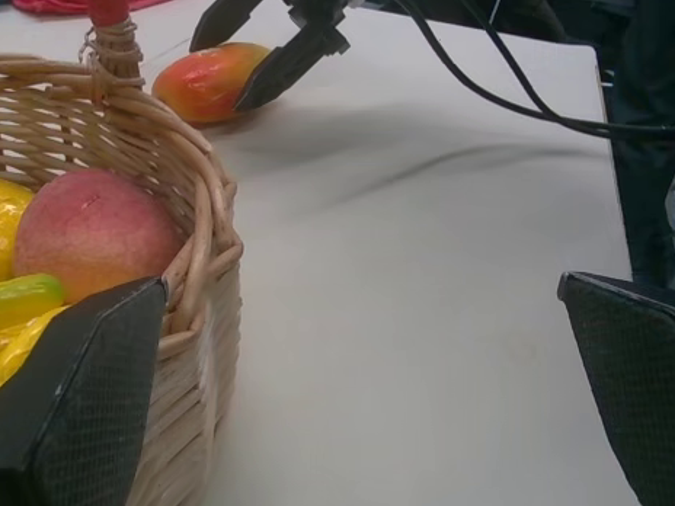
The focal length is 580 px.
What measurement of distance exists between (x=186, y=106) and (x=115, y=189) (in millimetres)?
198

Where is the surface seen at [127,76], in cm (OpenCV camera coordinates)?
(-7.9, -6.7, 21.1)

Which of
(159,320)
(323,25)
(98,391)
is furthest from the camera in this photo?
(323,25)

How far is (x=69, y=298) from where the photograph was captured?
197 mm

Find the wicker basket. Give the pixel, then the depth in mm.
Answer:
(53, 119), 235 mm

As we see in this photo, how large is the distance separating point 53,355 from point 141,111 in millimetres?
165

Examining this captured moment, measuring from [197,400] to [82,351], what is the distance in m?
0.09

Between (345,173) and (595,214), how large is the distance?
6.48 inches

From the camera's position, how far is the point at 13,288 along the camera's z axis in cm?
16.9

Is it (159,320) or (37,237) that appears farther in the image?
(37,237)

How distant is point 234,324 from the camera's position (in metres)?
0.19

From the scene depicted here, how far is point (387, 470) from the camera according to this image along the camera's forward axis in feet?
0.70

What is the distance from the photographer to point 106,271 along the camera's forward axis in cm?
19.9

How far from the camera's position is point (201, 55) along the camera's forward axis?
399mm

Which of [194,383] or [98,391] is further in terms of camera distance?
[194,383]

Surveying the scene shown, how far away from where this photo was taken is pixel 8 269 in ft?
0.69

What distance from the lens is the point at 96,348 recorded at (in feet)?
0.23

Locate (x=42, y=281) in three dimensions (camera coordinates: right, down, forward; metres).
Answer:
(-0.093, 0.009, 0.174)
